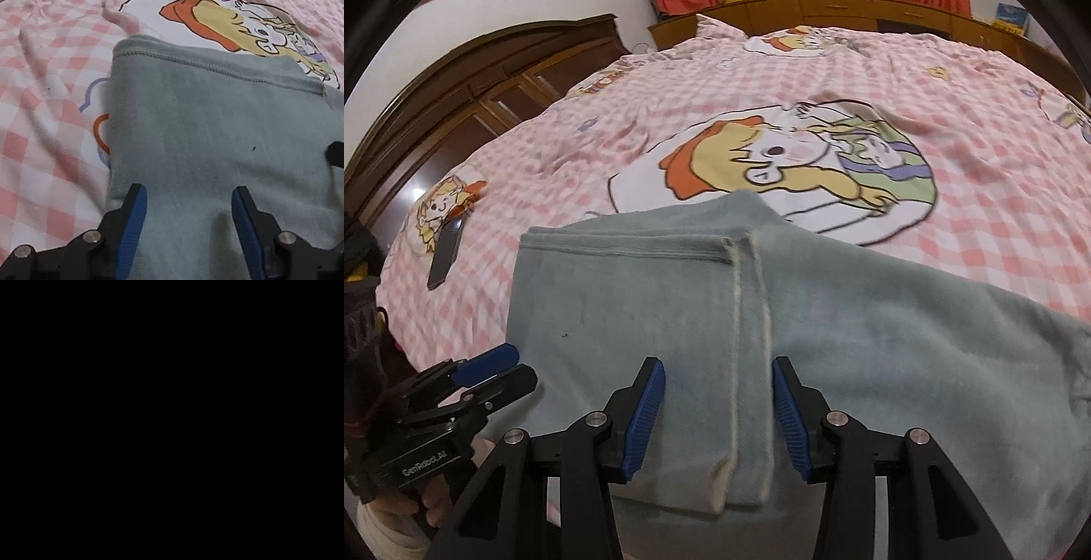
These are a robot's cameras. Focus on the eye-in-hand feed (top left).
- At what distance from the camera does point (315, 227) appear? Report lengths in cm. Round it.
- It's roughly 13 centimetres from the lens.
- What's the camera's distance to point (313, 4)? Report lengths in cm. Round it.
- 52 centimetres or so.
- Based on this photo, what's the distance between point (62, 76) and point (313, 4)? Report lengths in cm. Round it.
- Looks like 68 centimetres.
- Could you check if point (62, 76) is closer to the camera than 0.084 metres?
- nope
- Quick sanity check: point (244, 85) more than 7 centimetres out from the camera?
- yep
